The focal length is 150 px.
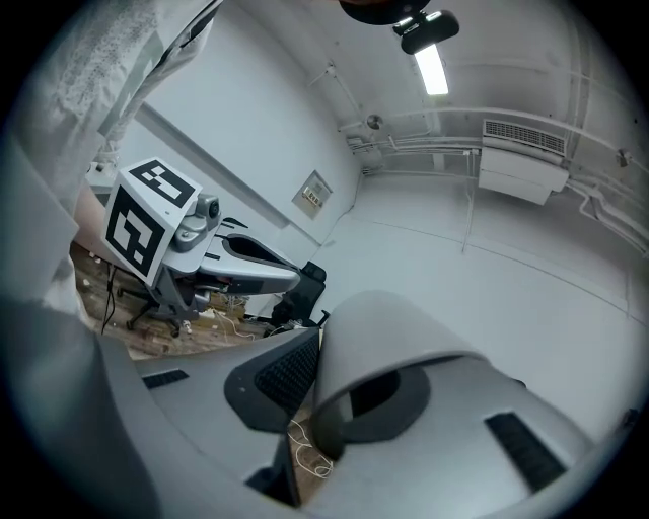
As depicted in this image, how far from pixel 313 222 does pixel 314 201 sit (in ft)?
0.991

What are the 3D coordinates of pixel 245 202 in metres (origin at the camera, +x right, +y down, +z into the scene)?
(-0.897, -0.619, 1.519)

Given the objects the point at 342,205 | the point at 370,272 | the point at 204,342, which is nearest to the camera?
the point at 204,342

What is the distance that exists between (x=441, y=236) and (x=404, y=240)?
1.462ft

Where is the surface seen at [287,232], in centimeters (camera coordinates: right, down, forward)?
(-52.8, -34.1, 197.5)

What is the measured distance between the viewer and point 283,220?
74.22 inches

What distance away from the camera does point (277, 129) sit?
1.392m

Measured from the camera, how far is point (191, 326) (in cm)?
109.0

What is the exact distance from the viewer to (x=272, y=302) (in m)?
2.040

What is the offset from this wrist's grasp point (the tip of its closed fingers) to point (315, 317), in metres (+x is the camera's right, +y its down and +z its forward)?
(-0.149, 0.749, 1.878)

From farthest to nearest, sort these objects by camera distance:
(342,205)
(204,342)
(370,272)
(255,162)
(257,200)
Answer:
(342,205) → (370,272) → (257,200) → (255,162) → (204,342)

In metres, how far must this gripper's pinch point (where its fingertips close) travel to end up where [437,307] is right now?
1.651

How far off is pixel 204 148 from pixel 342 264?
209.0cm

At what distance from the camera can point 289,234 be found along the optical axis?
2001mm

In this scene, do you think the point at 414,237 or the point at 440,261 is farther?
the point at 414,237

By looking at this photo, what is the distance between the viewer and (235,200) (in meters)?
1.441

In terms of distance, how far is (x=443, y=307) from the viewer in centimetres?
124.1

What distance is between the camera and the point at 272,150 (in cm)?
145.8

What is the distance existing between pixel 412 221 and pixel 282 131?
1.930m

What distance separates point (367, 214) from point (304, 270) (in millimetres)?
1285

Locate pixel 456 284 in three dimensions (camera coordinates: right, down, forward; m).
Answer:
(1.278, 0.257, 1.243)

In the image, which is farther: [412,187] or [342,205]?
[342,205]

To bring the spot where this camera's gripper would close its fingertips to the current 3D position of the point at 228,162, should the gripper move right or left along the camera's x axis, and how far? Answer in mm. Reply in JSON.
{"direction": "left", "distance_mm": 972}

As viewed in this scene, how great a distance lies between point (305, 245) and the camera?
7.302 feet

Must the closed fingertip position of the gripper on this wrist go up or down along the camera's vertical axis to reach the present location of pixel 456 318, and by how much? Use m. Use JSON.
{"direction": "down", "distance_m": 0.511}

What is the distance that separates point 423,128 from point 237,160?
2.183 m
